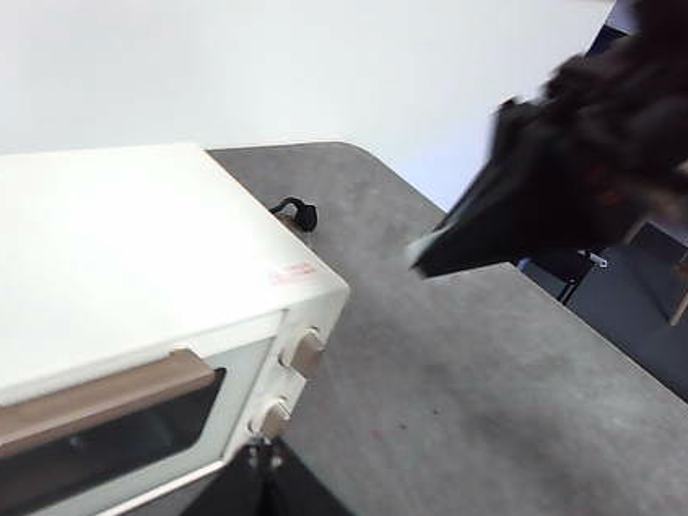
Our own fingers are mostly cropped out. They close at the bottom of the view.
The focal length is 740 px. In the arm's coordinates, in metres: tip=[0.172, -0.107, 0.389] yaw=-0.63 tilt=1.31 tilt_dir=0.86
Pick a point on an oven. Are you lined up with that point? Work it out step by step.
Oven: pixel (8, 279)
Where the gripper would land if lowered vertically: below the image
Offset right in the image ≈ -0.101 m
Offset up in the image ≈ 0.261 m
Image right, in the arm's axes = (cos(yaw), sin(yaw)) = (cos(-0.63), sin(-0.63)) = (0.808, -0.589)
Image up, in the arm's axes = (-sin(yaw), cos(yaw)) = (0.589, 0.808)
Move = offset right × image right + offset up × image up = -0.101 × (0.808, -0.589) + 0.261 × (0.589, 0.808) = (0.072, 0.270) m
New position = tip + move = (0.172, -0.107) + (0.072, 0.270) = (0.244, 0.163) m
Distance to move = √(0.072² + 0.270²) = 0.279 m
Lined up (within 0.02 m)? 0.279 ≥ 0.02, so no
